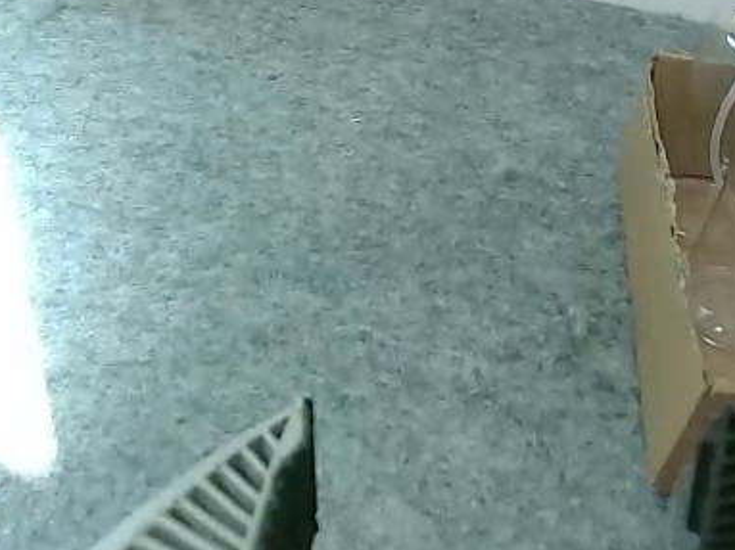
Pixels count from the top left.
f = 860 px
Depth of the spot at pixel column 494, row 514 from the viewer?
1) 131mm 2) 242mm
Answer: 2)
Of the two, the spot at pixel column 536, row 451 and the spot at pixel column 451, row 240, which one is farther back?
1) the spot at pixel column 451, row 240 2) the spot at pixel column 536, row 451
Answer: 1)
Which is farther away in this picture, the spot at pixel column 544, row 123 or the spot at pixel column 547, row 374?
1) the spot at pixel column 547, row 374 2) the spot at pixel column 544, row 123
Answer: 2)
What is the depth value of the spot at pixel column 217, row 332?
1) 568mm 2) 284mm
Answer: 2)
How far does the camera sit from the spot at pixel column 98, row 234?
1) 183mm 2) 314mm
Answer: 2)
